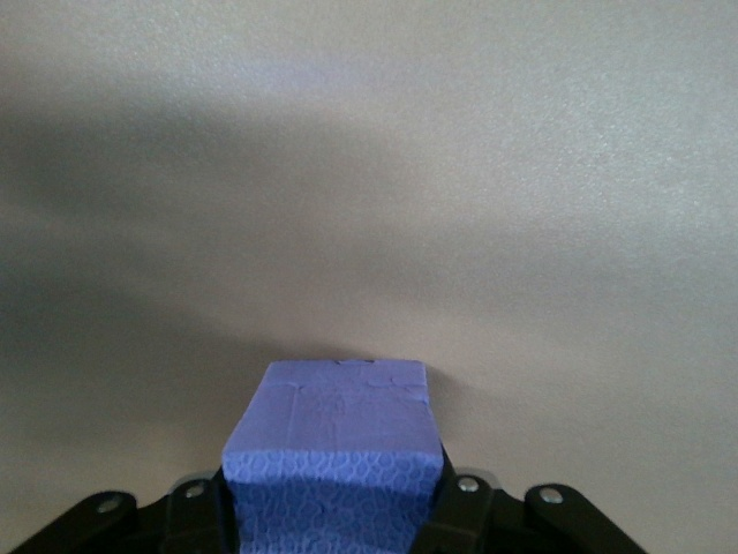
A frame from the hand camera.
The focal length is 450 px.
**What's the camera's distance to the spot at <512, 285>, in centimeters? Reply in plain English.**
The spot at <512, 285> lies at roughly 15.8 centimetres from the camera.

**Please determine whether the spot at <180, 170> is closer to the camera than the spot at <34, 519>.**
Yes.

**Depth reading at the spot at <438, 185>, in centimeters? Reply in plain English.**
The spot at <438, 185> has a depth from the camera of 15.0 centimetres.

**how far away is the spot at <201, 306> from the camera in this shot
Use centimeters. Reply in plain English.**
The depth of the spot at <201, 306> is 16.5 centimetres.

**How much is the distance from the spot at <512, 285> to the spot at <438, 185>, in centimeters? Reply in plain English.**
The actual distance between the spot at <512, 285> and the spot at <438, 185> is close to 4.4 centimetres.

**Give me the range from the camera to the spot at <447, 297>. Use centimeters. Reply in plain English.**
The depth of the spot at <447, 297> is 16.0 centimetres.

